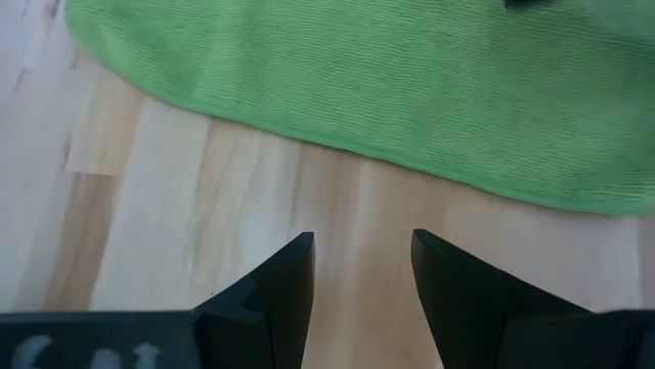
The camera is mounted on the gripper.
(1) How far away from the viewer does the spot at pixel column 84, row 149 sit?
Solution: 0.187 metres
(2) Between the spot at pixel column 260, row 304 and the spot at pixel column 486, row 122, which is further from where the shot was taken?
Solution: The spot at pixel column 486, row 122
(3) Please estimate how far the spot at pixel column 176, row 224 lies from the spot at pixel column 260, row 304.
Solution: 0.131 metres
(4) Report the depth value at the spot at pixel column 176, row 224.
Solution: 0.172 metres
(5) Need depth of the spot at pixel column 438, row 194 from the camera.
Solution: 0.164 metres
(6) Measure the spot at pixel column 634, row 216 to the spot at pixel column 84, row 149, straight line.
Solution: 0.287 metres
